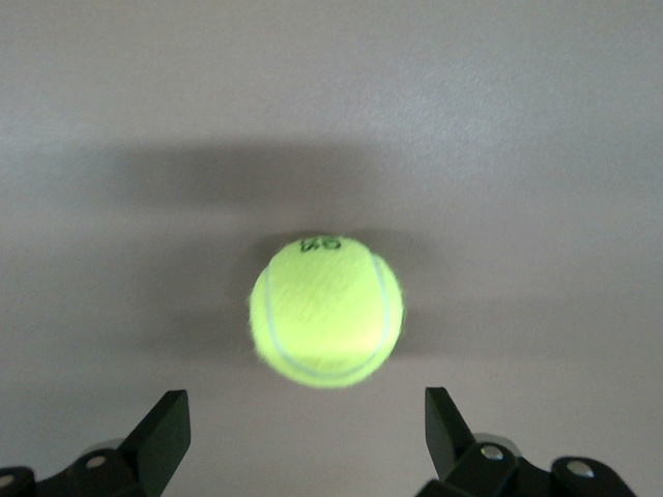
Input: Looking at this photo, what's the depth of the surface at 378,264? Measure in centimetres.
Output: Roughly 17.6 cm from the viewpoint.
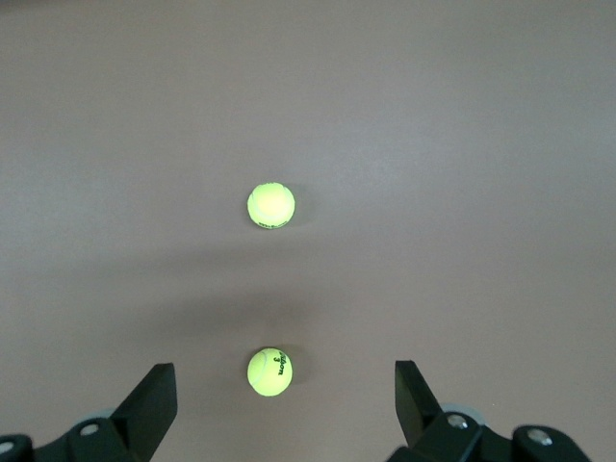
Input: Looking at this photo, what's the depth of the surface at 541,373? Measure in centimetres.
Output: Roughly 60.2 cm from the viewpoint.
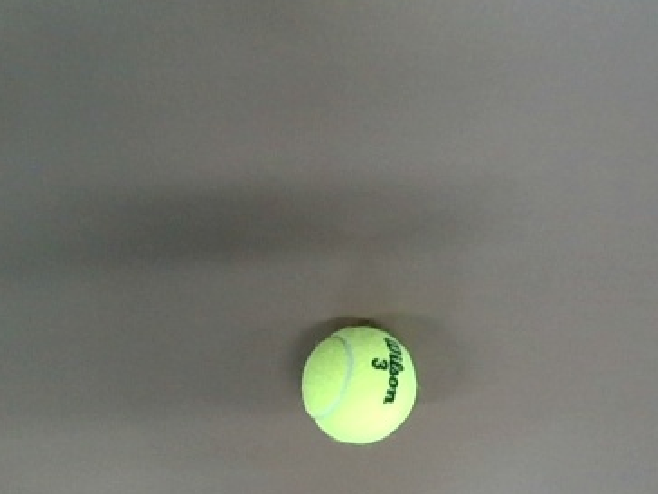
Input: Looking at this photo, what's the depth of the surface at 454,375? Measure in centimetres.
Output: Roughly 44.0 cm from the viewpoint.
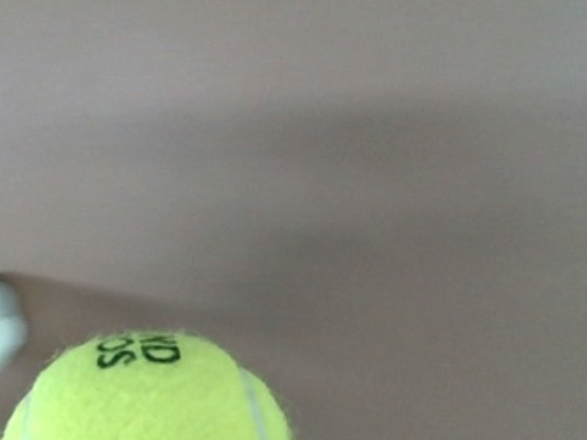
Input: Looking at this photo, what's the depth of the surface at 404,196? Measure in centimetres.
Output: Roughly 35.0 cm from the viewpoint.
